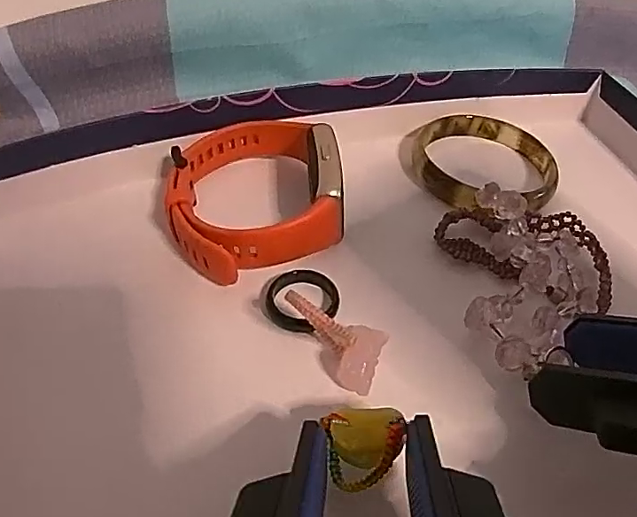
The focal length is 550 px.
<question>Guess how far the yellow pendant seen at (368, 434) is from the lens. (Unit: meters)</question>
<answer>0.122</answer>
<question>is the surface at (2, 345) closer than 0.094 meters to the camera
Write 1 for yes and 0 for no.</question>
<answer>0</answer>
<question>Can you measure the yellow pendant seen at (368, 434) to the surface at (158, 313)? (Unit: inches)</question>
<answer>3.0</answer>
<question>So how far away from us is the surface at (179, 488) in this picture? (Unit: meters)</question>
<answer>0.125</answer>
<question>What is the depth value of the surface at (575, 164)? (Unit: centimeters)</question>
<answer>22.8</answer>
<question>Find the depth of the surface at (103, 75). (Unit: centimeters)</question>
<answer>25.5</answer>
